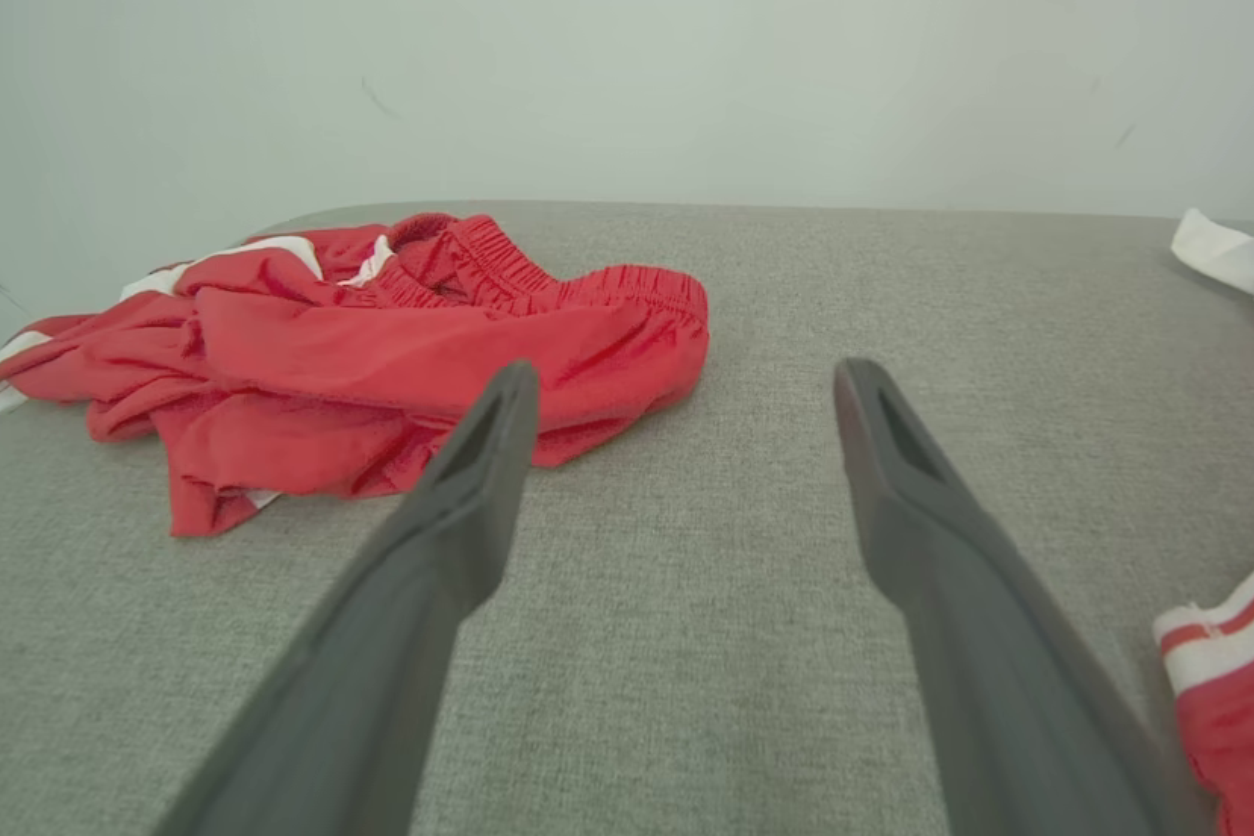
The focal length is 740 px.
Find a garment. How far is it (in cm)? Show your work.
Location: (303, 350)
Endpoints: (87, 415), (705, 292)
Size in the image = √((705 − 87)² + (415 − 292)²) = 630 px
Physical size ≈ 23.4 cm
Distance from the camera = focal length × physical size ÷ size in the image = 740 × 23.4 ÷ 630 = 27.5 cm
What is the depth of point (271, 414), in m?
0.231
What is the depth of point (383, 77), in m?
0.584
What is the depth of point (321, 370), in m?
0.238
